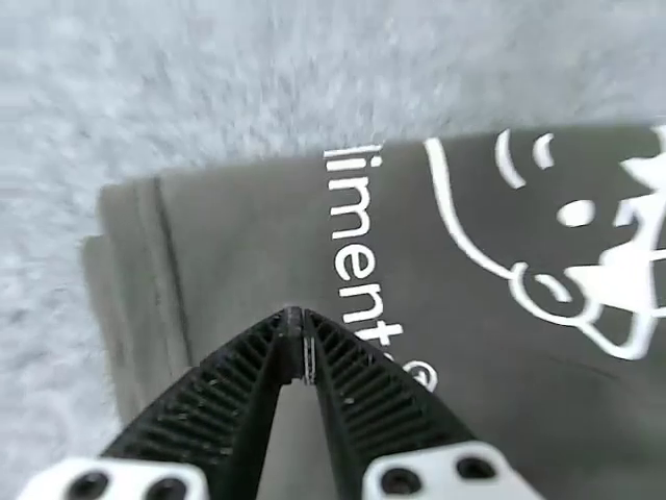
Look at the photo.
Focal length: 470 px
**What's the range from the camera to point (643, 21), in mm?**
169

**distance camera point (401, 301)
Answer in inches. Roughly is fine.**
6

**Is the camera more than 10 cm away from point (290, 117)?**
yes

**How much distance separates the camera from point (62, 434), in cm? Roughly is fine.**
15

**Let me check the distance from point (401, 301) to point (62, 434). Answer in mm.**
116

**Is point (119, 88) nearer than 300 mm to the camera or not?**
yes

